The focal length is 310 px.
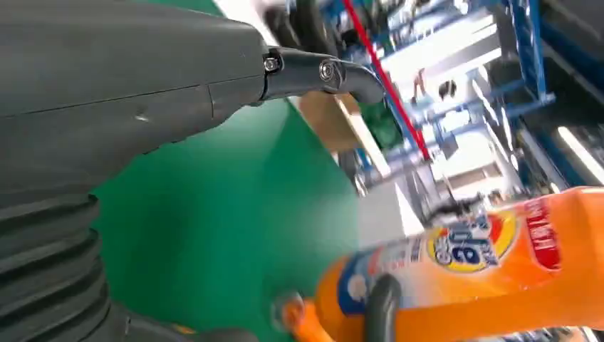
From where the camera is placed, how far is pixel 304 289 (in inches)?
23.23

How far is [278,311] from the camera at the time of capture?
50.4 cm
